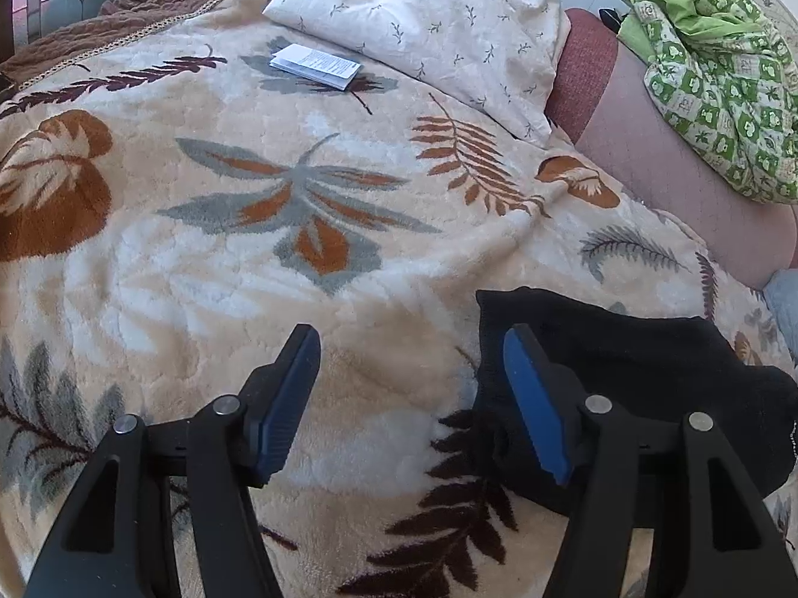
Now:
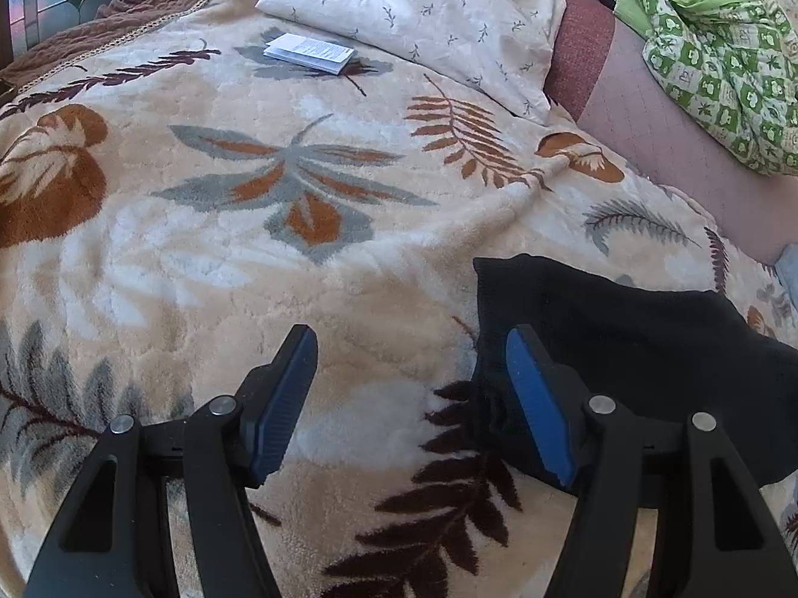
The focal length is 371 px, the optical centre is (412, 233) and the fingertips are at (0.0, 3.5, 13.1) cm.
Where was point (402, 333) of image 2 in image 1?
[411, 364]
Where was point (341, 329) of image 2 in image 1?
[355, 362]
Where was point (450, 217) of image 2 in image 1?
[455, 245]
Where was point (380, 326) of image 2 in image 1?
[390, 358]
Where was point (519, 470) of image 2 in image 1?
[516, 493]
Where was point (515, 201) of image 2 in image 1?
[517, 230]
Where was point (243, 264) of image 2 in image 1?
[254, 293]
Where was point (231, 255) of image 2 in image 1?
[242, 283]
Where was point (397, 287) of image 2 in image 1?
[406, 319]
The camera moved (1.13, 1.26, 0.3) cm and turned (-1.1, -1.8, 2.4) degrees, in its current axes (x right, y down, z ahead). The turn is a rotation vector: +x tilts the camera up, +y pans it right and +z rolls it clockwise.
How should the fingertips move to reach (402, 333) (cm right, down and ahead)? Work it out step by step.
Match in image 1: (411, 364)
Lens distortion: small
Without the rotation = (411, 364) rotated by (1.1, 1.8, -2.4) degrees = (428, 356)
Parallax in x = 428 - 402 = 26 px
Pixels from centre = 428 - 412 = 16 px
Depth = (focal length * move right - pixels from centre * move ahead) / parallax = (371 * 1.13 - 16 * 0.3) / 26 = (419.23 - 4.8) / 26 = 414.43 / 26 = 15.9 cm
Right of the camera = (x - centre x) * depth / focal length = (402 - 412) * 15.9 / 371 = -0.4 cm
Down from the camera = (y - centre y) * depth / focal length = (333 - 233) * 15.9 / 371 = 4.3 cm
From the fingertips = (right, down, depth) - fingertips = (-0.4, 4.3, 15.9) - (0.0, 3.5, 13.1) = (-0.4, 0.8, 2.8) cm
Would closing now pinch that exact spot? no
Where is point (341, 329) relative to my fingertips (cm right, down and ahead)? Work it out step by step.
Match in image 1: (355, 362)
Lens distortion: small
Without the rotation = (355, 362) rotated by (1.1, 1.8, -2.4) degrees = (372, 356)
Parallax in x = 372 - 341 = 31 px
Pixels from centre = 372 - 412 = -40 px
Depth = (focal length * move right - pixels from centre * move ahead) / parallax = (371 * 1.13 - (-40) * 0.3) / 31 = (419.23 - (-12)) / 31 = 431.23 / 31 = 13.9 cm
Right of the camera = (x - centre x) * depth / focal length = (341 - 412) * 13.9 / 371 = -2.7 cm
Down from the camera = (y - centre y) * depth / focal length = (329 - 233) * 13.9 / 371 = 3.6 cm
From the fingertips = (right, down, depth) - fingertips = (-2.7, 3.6, 13.9) - (0.0, 3.5, 13.1) = (-2.7, 0.1, 0.8) cm
Would closing now pinch that exact spot? maybe
